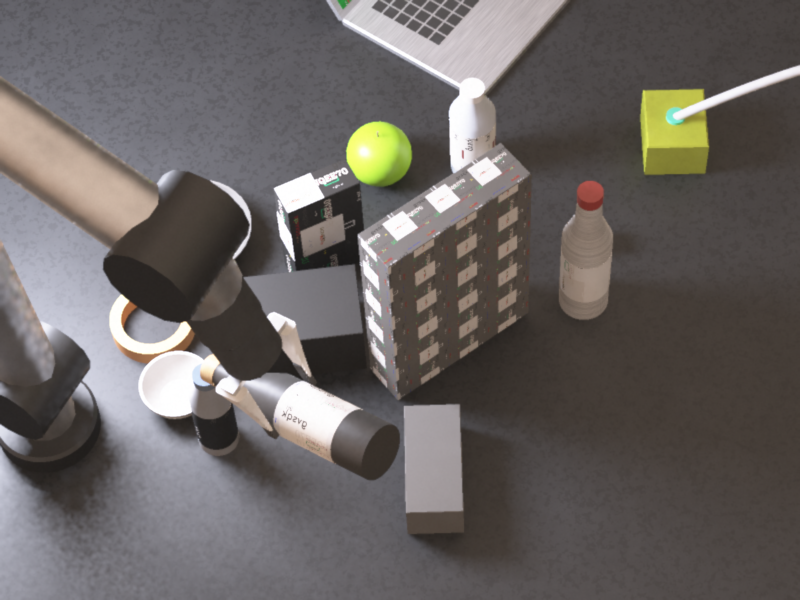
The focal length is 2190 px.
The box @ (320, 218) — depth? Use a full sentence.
As far as I can tell, the box @ (320, 218) is 8.5 feet from the camera.
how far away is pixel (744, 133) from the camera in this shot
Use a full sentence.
The camera is separated from pixel (744, 133) by 9.2 feet.
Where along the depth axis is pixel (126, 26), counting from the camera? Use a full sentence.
From where the picture was taken, pixel (126, 26) is about 9.6 feet away.
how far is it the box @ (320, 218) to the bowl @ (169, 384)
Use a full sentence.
In the real scene, the box @ (320, 218) and the bowl @ (169, 384) are separated by 0.9 feet, point to point.
